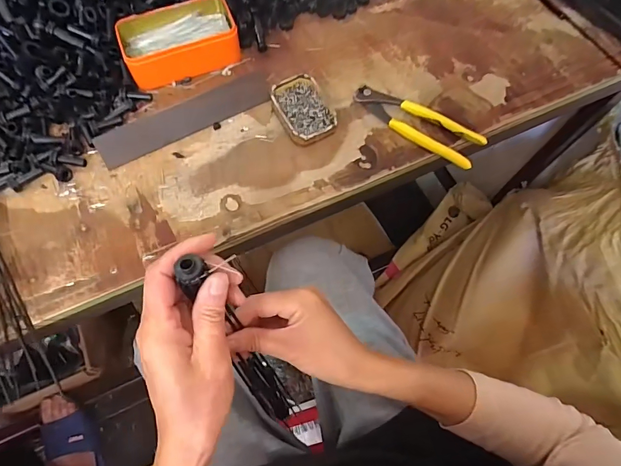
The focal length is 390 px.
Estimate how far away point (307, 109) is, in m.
0.472
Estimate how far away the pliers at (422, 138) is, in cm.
47.3
